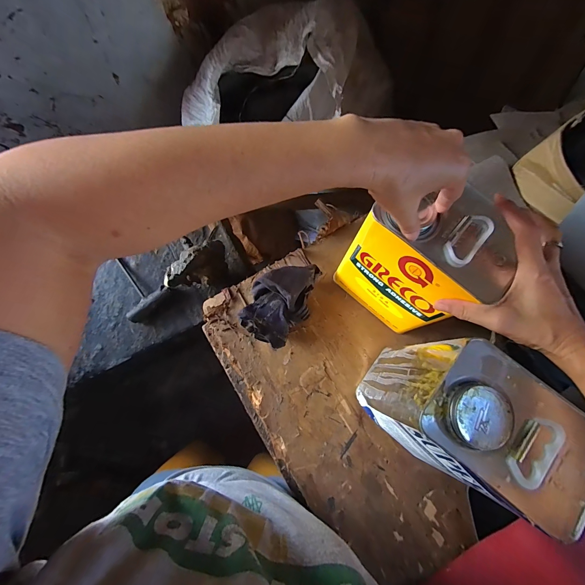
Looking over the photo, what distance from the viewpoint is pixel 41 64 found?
0.585 meters

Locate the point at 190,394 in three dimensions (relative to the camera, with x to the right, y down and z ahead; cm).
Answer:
(-41.4, 41.5, 122.6)

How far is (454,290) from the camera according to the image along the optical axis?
31.1 cm

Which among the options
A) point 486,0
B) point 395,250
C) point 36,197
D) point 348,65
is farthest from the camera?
point 486,0

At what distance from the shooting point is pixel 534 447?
0.864 feet

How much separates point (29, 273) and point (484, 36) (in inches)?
45.28

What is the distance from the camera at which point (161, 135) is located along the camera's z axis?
0.551 ft

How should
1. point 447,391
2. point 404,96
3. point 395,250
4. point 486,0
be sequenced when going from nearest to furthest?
point 447,391, point 395,250, point 486,0, point 404,96

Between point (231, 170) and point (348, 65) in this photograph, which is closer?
point (231, 170)

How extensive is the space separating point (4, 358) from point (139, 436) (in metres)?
1.202

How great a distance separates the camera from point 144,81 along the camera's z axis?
691 millimetres

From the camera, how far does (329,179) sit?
197 millimetres

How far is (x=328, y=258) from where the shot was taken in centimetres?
54.2

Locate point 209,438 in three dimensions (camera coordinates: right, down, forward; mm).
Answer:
(-324, 570, 1174)

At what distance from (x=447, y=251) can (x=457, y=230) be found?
28 millimetres

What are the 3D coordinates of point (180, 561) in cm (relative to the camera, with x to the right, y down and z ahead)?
(-7.1, 17.2, 19.3)

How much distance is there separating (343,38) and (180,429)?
52.08 inches

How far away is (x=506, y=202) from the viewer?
0.296 metres

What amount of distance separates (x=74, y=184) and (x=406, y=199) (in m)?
0.216

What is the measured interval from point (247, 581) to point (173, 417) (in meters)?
1.177

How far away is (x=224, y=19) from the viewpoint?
67.3 cm

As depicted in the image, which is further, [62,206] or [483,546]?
[483,546]
